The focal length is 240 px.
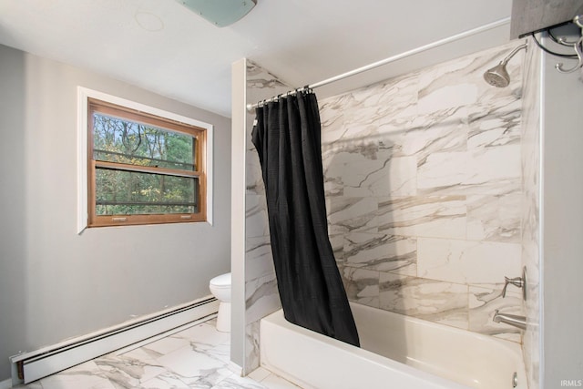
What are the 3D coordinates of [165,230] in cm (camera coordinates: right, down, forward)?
(-121, 34, 232)

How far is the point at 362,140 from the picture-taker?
2.07m

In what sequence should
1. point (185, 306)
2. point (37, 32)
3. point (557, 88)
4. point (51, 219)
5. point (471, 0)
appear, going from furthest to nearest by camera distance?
point (185, 306) → point (51, 219) → point (37, 32) → point (471, 0) → point (557, 88)

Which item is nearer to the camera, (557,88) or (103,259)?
(557,88)

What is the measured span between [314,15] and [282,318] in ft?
6.18

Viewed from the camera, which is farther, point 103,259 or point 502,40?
point 103,259

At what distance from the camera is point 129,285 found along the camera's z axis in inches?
81.3

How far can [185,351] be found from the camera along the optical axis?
1.92 meters

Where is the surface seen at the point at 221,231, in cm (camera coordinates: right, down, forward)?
(-80, 43, 278)

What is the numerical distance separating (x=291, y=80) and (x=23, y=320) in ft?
8.30

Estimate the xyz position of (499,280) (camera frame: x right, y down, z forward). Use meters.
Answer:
(1.29, 0.53, 1.49)

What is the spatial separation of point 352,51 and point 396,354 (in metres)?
2.16

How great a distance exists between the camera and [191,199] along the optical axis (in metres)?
2.63

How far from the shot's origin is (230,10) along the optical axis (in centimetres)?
122

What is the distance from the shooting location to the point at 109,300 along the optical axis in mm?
1951

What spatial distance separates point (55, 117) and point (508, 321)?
9.83 ft

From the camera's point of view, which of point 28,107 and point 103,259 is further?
point 103,259

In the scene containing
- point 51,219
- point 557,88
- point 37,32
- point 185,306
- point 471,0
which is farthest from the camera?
point 185,306

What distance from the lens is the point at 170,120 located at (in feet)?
7.84

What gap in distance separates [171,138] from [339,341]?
234cm

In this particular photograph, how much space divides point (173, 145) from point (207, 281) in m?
1.49

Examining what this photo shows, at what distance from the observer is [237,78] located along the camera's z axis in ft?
5.66

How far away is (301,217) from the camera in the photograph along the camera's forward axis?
1.47m
